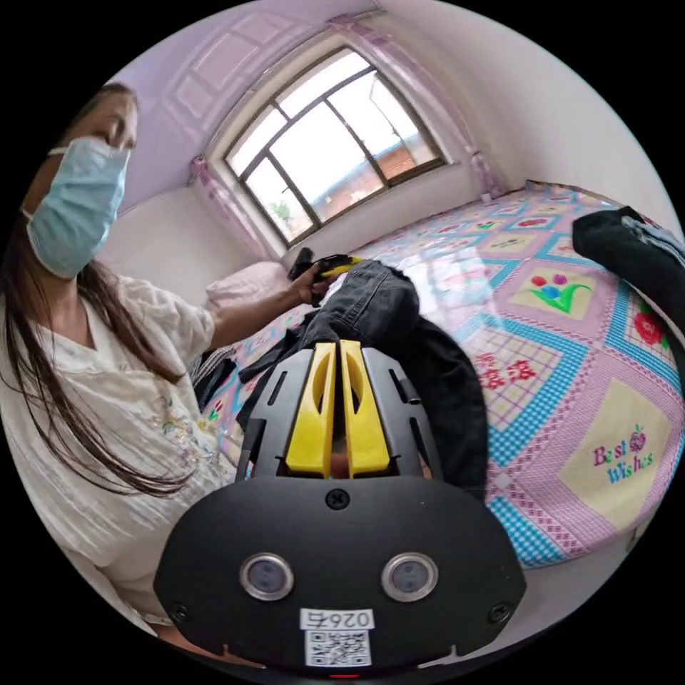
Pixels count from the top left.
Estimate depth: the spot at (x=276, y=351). 82.5 cm
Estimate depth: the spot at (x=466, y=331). 35.9 cm
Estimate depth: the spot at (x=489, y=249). 54.5 cm
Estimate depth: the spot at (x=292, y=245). 240.8 cm
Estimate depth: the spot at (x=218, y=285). 183.4 cm
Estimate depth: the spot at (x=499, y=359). 27.0 cm
